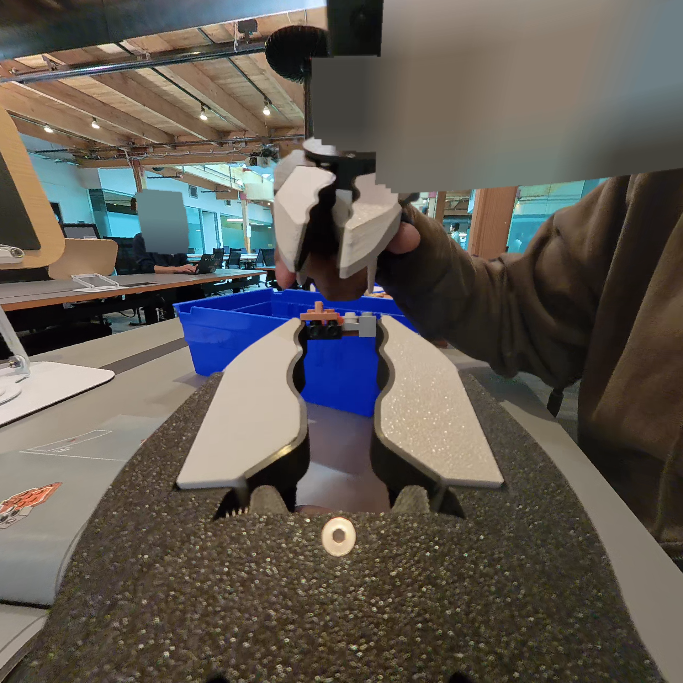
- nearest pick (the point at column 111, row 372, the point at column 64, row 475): the point at column 64, row 475
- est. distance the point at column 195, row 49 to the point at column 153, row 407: 4808 millimetres
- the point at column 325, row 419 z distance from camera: 314 millimetres
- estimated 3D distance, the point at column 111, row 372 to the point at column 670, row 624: 564 millimetres
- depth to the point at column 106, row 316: 4079 millimetres
